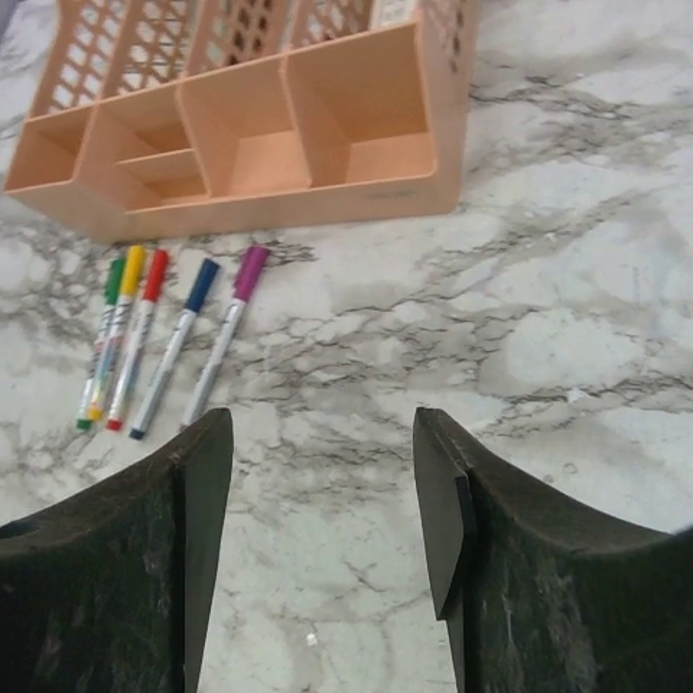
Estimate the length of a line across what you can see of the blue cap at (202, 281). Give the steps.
Physical size ≈ 3.9 cm
Endpoints: (190, 310), (212, 261)
Size in the image = √((212 − 190)² + (310 − 261)²) = 54 px
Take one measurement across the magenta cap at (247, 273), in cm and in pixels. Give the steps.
Physical size ≈ 3.9 cm
Endpoints: (238, 297), (260, 245)
Size in the image = √((260 − 238)² + (297 − 245)²) = 56 px
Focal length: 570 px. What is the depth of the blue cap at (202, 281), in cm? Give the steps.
Distance from the camera = focal length × physical size ÷ size in the image = 570 × 3.9 ÷ 54 = 41.2 cm
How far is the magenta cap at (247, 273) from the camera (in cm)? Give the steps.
Distance from the camera = focal length × physical size ÷ size in the image = 570 × 3.9 ÷ 56 = 39.7 cm
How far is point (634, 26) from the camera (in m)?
0.331
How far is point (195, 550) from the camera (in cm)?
11.0
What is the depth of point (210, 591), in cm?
12.2
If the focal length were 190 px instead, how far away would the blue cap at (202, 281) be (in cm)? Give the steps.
Distance from the camera = focal length × physical size ÷ size in the image = 190 × 3.9 ÷ 54 = 13.7 cm
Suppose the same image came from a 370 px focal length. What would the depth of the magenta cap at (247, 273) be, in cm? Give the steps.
Distance from the camera = focal length × physical size ÷ size in the image = 370 × 3.9 ÷ 56 = 25.8 cm
